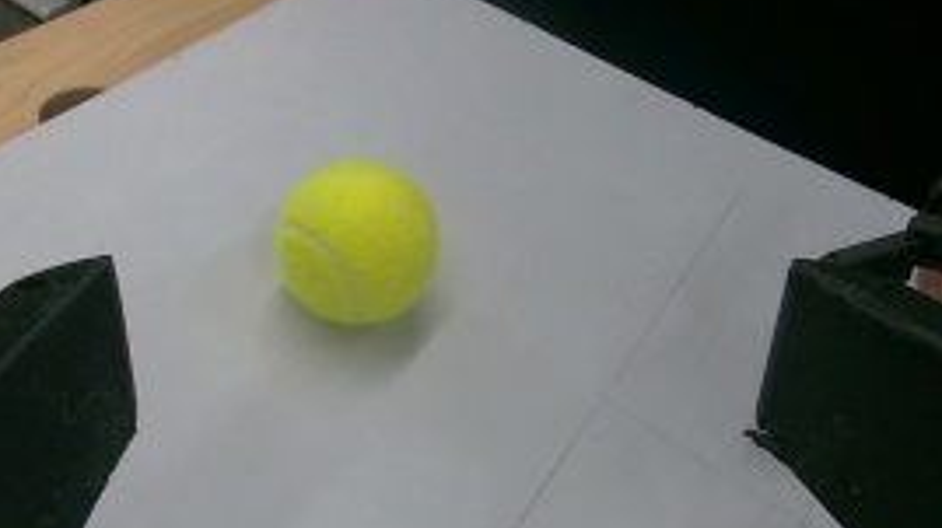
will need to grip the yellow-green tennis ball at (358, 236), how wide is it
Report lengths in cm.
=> About 6.1 cm across.
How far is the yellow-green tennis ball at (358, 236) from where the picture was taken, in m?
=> 0.284 m from the camera.
